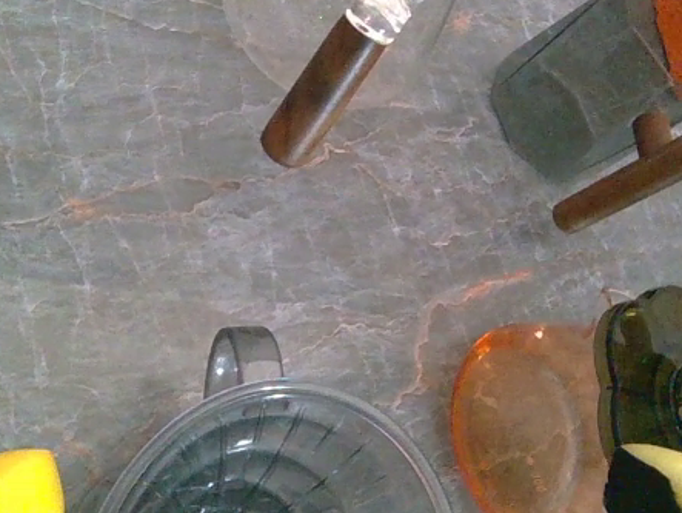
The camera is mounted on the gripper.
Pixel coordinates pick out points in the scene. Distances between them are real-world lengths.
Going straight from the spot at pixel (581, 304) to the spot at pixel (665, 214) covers 128 mm.
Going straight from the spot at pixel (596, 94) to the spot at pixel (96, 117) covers 252 mm.
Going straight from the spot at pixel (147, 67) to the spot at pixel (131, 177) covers 56 mm.
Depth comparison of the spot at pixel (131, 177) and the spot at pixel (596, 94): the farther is the spot at pixel (596, 94).
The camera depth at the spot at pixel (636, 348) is 218 mm.
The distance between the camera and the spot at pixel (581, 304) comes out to 357 mm.
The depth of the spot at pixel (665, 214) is 431 mm.
